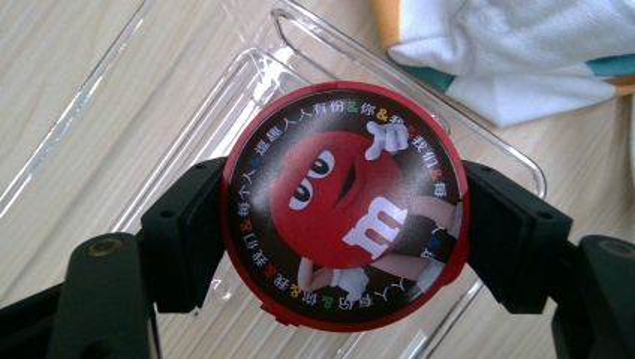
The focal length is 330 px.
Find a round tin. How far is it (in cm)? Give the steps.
Position in the image: (345, 201)
Edges: (344, 83), (344, 331)
Size in the image = 331 − 83 = 248 px
Real size ≈ 5.8 cm
Depth = focal length × real size ÷ size in the image = 330 × 5.8 ÷ 248 = 7.7 cm
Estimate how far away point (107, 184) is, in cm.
20.1
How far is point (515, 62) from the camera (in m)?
0.130
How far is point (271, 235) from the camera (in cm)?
7.5
